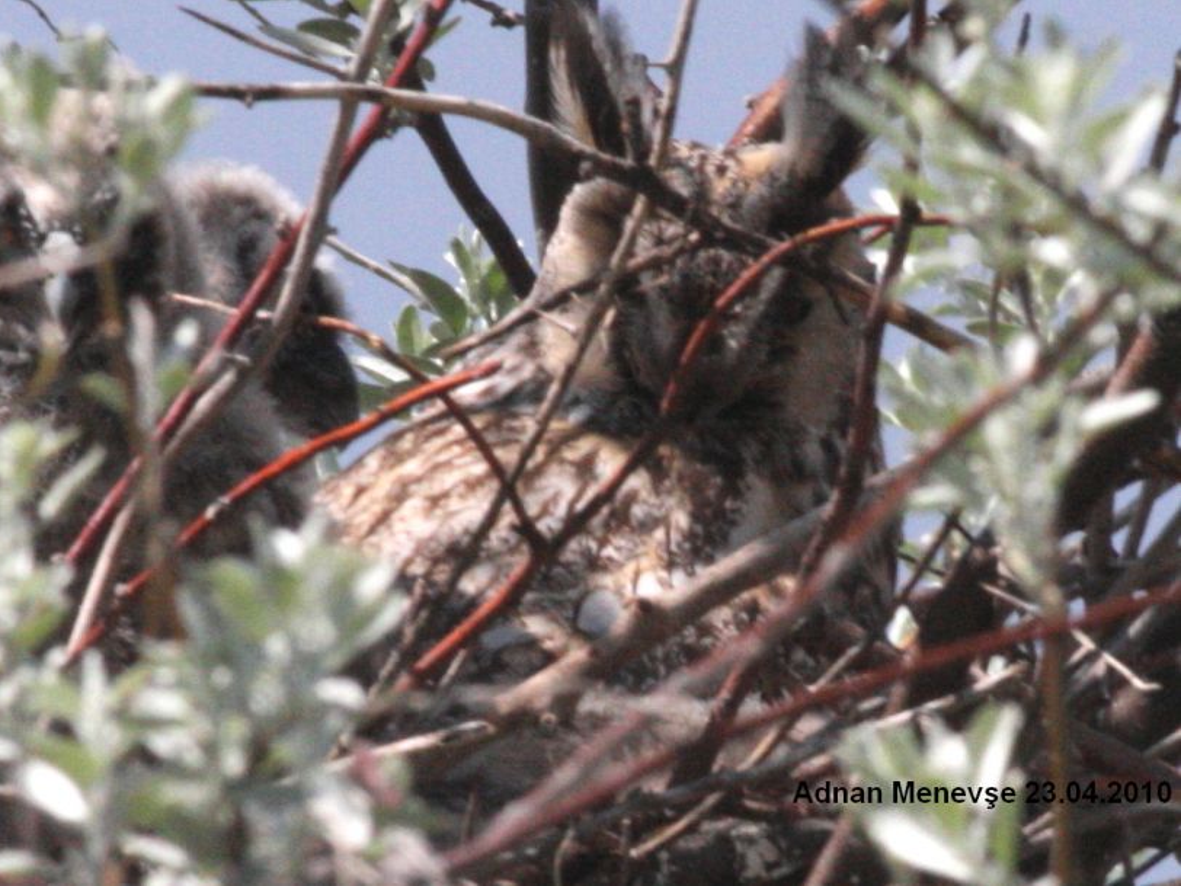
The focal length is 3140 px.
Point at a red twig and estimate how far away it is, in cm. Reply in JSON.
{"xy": [637, 451], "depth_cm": 103.0}
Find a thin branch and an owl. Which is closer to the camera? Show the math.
Thin branch: at (837, 505), depth ≈ 94.7 cm
Owl: at (610, 402), depth ≈ 136.0 cm
Compare the depths: 94.7 < 136.0
Closer to the camera: thin branch
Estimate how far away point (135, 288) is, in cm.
120.3
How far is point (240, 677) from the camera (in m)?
0.711
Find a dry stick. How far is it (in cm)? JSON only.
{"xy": [608, 170], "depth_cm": 101.0}
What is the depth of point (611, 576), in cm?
127.0
